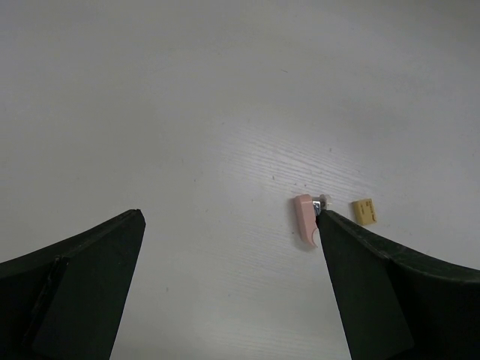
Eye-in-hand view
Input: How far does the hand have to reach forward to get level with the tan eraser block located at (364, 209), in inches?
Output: Approximately 5.1 in.
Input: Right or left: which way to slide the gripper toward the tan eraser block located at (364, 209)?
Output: Right.
